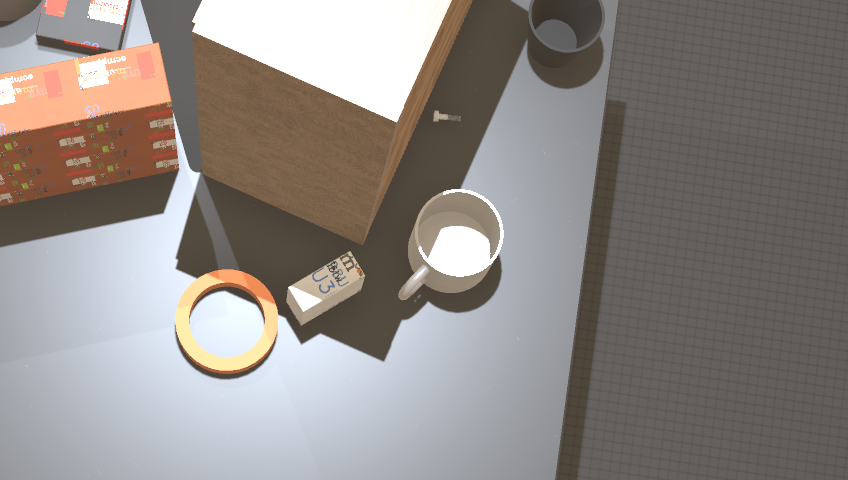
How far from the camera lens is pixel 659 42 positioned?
10.864 feet

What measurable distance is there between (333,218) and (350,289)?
7.3 centimetres

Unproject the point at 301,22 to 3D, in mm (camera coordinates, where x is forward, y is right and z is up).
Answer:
(1875, -99, 175)

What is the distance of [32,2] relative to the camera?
2377mm

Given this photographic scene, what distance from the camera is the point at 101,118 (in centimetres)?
210.7

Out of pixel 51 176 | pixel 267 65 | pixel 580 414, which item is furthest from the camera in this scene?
pixel 580 414

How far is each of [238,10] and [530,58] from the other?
0.62 metres

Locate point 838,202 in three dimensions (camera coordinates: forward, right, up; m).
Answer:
(3.287, 0.585, 0.053)

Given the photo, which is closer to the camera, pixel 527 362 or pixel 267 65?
pixel 267 65

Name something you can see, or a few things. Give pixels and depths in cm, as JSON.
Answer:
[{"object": "mug", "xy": [453, 242], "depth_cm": 238.5}, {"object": "box", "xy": [325, 288], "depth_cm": 227.9}]

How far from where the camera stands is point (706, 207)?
327.1cm

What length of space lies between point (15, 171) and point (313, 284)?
0.31m

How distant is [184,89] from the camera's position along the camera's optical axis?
2397 millimetres

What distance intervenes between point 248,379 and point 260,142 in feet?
1.03

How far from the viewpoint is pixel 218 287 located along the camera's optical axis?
236.1 cm

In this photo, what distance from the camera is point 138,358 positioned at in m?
2.34

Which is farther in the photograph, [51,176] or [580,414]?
[580,414]

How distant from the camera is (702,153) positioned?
3285mm
